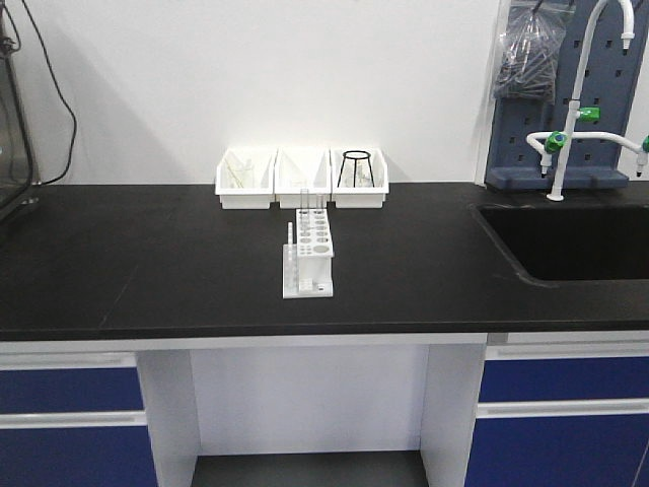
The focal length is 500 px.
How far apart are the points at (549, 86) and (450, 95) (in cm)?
26.9
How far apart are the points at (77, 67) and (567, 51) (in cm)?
139.1
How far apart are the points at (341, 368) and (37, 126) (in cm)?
115.2
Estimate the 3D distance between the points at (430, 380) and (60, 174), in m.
1.284
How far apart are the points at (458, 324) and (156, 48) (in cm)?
112.9
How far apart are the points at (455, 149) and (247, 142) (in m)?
0.639
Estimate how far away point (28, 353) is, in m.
0.949
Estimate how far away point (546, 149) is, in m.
1.211
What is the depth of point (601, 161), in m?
1.534
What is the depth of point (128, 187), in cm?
157.2
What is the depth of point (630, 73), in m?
1.406
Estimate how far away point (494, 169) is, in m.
1.549
